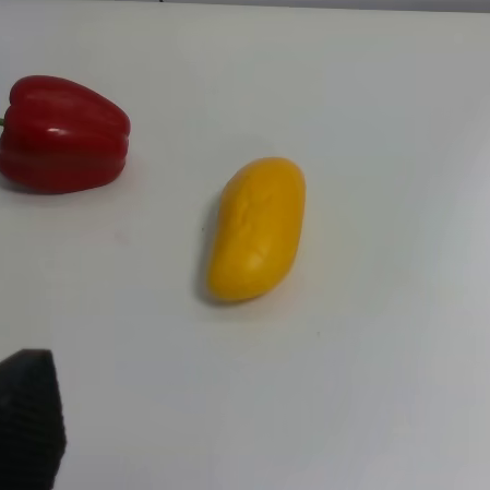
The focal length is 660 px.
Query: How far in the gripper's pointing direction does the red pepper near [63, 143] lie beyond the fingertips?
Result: Approx. 13.3 inches
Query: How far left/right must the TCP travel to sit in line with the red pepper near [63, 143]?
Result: Left by 7.0 inches
